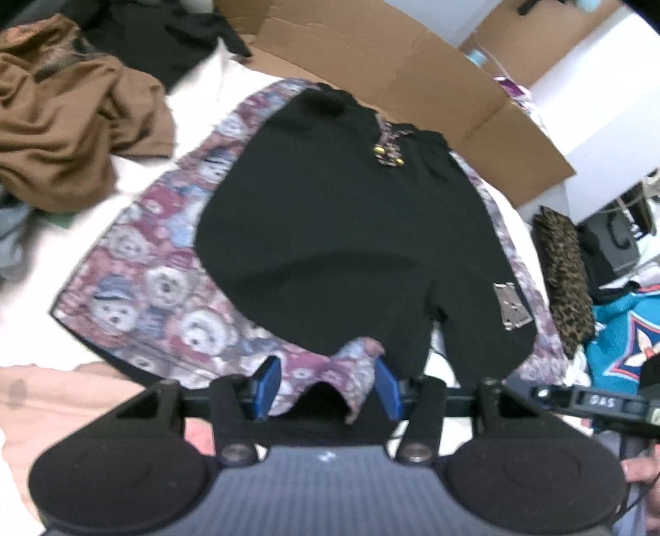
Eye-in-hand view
the depth at the teddy-bear-print cloth seen at (165, 289)?
A. 21.5 cm
B. 39.8 cm
C. 11.6 cm
D. 6.3 cm
=> A. 21.5 cm
The surface at (92, 339) and the flattened cardboard seen at (413, 78): which one is nearer to the camera?
A. the flattened cardboard seen at (413, 78)
B. the surface at (92, 339)
=> B. the surface at (92, 339)
Relative to the camera, is the surface at (423, 365) farther off than the surface at (474, 257)?
A. Yes
B. No
=> B. No
Distance of the teddy-bear-print cloth seen at (165, 289) relative to the surface at (366, 101)?
A. 96.1 cm
B. 57.3 cm
=> B. 57.3 cm
Which is further into the scene, the surface at (120, 157) or the surface at (502, 165)?
A. the surface at (120, 157)
B. the surface at (502, 165)
=> B. the surface at (502, 165)
depth of the surface at (366, 101)
A. 183.9 cm
B. 83.5 cm
C. 56.2 cm
D. 123.9 cm
=> C. 56.2 cm
i need the depth for the surface at (291, 104)
A. 34.3 cm
B. 16.4 cm
C. 71.4 cm
D. 7.9 cm
=> A. 34.3 cm
